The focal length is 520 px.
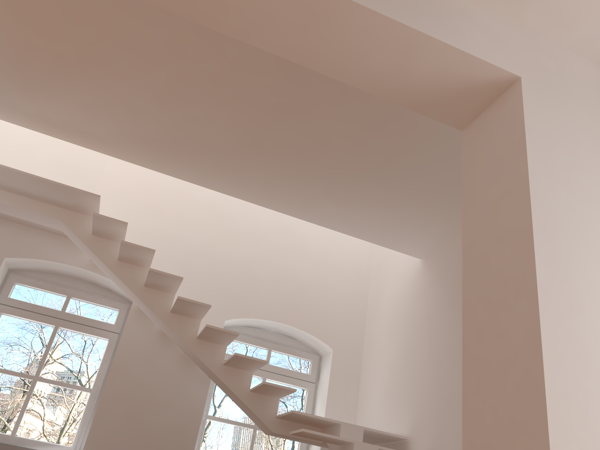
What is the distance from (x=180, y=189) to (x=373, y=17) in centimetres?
408

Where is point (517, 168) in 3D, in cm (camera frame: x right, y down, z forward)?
(105, -27, 250)

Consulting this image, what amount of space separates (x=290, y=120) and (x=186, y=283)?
2596 millimetres

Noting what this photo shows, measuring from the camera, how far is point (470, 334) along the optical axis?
245cm

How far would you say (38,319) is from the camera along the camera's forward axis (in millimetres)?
5335

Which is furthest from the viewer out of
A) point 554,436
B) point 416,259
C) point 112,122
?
point 416,259

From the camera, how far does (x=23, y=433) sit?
20.9ft

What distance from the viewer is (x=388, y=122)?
12.3 ft

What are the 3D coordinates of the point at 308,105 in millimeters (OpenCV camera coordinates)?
(61, -859, 3724)

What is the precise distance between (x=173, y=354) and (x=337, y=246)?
7.98 feet

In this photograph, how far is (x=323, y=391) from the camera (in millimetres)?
5875

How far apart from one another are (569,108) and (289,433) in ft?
11.7

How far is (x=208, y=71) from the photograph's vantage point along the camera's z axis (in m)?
3.59

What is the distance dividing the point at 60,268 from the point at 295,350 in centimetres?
277

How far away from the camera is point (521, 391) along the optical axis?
2.03 meters

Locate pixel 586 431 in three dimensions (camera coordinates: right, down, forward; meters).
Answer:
(1.05, 0.76, 1.91)

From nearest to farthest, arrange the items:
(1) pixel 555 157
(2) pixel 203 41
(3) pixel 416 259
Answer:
(1) pixel 555 157
(2) pixel 203 41
(3) pixel 416 259

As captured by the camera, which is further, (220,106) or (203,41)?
(220,106)

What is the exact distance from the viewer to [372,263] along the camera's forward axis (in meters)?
6.66

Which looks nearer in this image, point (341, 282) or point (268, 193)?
point (268, 193)

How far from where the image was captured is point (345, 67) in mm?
2845

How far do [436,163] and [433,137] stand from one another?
1.01 feet

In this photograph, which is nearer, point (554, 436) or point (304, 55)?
point (554, 436)
